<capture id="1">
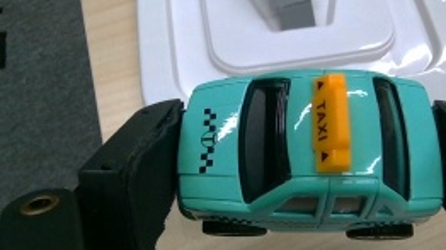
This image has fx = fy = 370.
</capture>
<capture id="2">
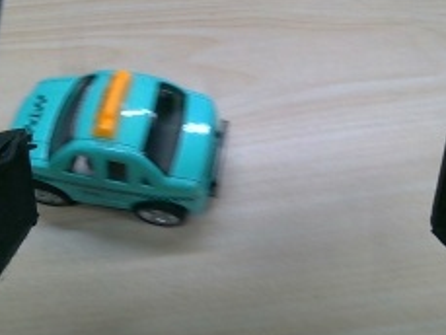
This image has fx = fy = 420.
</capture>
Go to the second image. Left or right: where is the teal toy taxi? Left
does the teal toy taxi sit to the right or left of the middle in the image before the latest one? Right
